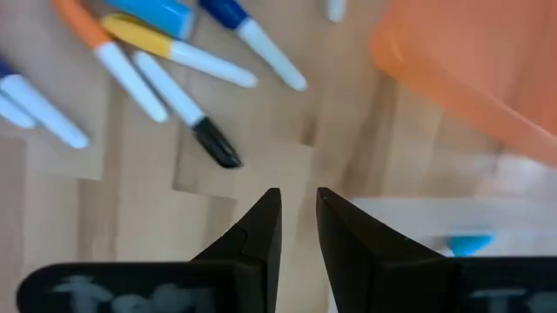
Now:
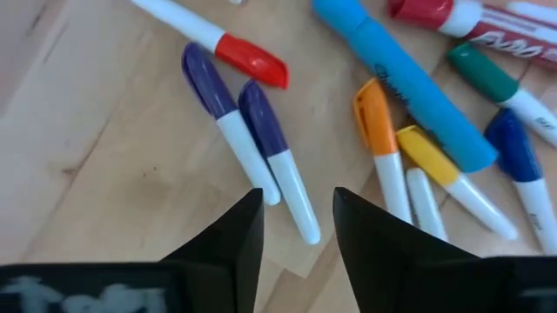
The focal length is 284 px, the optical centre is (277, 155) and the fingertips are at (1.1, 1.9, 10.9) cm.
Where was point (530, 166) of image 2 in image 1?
[227, 11]
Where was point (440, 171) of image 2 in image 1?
[155, 45]
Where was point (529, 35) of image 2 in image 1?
out of view
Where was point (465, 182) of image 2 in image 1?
[180, 47]
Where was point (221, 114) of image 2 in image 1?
out of view
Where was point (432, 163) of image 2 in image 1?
[145, 41]
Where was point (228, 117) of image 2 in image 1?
out of view
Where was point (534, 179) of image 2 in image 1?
[239, 23]
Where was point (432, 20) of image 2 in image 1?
out of view
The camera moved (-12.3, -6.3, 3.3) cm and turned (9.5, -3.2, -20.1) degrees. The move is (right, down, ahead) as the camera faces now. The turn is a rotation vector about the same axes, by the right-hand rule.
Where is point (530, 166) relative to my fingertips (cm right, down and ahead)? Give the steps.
Same point in image 1: (227, 11)
Lens distortion: small
Without the rotation = (227, 11) rotated by (-9.5, 3.2, 20.1) degrees = (287, 61)
Shift in x = 287 - 530 = -243 px
Pixels from centre = 287 - 277 = 10 px
Depth = (focal length · move right - pixels from centre · move ahead) / shift = (284 · (-12.3) - 10 · 3.3) / (-243) = (-3493.2 - 33) / (-243) = -3526.2 / (-243) = 14.5 cm
Right of the camera ≈ 13.1 cm
Down from the camera ≈ 0.6 cm
From the fingertips = (right, down, depth) - fingertips = (13.1, 0.6, 14.5) - (1.1, 1.9, 10.9) = (12.0, -1.3, 3.6) cm
Between the fingers? no
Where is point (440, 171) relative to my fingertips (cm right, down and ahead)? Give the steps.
Same point in image 1: (155, 45)
Lens distortion: small
Without the rotation = (155, 45) rotated by (-9.5, 3.2, 20.1) degrees = (213, 68)
Shift in x = 213 - 440 = -227 px
Pixels from centre = 213 - 277 = -64 px
Depth = (focal length · move right - pixels from centre · move ahead) / shift = (284 · (-12.3) - (-64) · 3.3) / (-227) = (-3493.2 - (-211.2)) / (-227) = -3282 / (-227) = 14.5 cm
Right of the camera = (x - centre x) · depth / focal length = (440 - 277) · 14.5 / 284 = 8.3 cm
Down from the camera = (y - centre y) · depth / focal length = (171 - 155) · 14.5 / 284 = 0.8 cm
From the fingertips = (right, down, depth) - fingertips = (8.3, 0.8, 14.5) - (1.1, 1.9, 10.9) = (7.2, -1.1, 3.6) cm
Between the fingers? no
